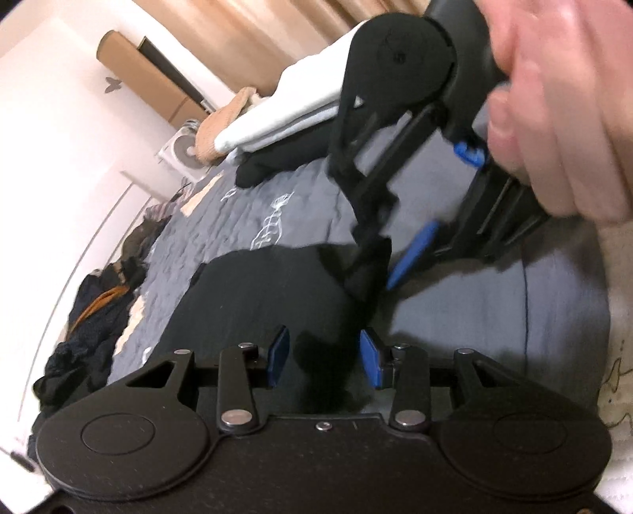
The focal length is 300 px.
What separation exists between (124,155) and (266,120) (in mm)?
1766

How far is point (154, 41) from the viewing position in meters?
1.22

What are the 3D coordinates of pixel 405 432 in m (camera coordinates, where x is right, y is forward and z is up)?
(0.018, 0.055, -0.037)

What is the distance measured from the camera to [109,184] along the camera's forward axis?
1437mm

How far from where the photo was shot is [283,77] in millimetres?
495

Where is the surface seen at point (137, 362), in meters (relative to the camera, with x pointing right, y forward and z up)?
(-0.368, 0.472, -0.200)

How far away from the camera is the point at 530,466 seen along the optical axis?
0.04 m

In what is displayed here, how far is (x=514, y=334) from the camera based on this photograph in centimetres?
12.2

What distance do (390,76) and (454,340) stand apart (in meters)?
0.13

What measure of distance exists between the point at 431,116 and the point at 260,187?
417 millimetres

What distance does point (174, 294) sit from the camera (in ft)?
1.65

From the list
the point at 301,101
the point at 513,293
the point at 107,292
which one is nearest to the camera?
the point at 513,293

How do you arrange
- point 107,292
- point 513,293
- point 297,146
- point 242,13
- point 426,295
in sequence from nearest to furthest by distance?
point 513,293
point 426,295
point 297,146
point 107,292
point 242,13

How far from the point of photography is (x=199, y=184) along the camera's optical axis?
3.903 ft

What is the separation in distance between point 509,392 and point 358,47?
0.439 ft

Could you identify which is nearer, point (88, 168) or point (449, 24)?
point (449, 24)

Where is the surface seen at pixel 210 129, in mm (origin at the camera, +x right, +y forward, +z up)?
(-641, 1463, 739)

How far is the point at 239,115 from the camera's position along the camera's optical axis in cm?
140.7

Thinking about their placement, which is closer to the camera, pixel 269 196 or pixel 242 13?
pixel 269 196

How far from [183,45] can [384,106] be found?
1.82 metres

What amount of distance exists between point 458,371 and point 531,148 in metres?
0.07

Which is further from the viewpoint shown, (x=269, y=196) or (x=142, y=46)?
(x=142, y=46)

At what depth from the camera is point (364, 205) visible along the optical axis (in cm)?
13.7
